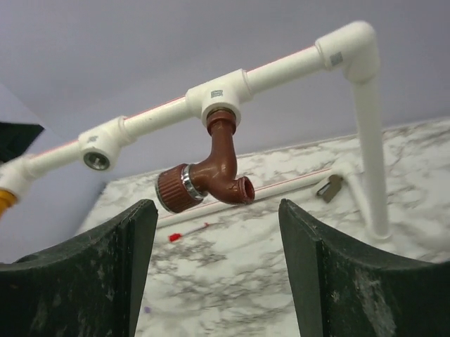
**Question:** With respect to the gripper, is the dark reddish-brown faucet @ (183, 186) located on the left or on the right? Use a full sentence.
**Answer:** The side of the gripper that the dark reddish-brown faucet is on is the left.

**Question:** depth of the dark reddish-brown faucet
Use a full sentence.
**Answer:** Seen from the camera, the dark reddish-brown faucet lies at a depth of 21.0 cm.

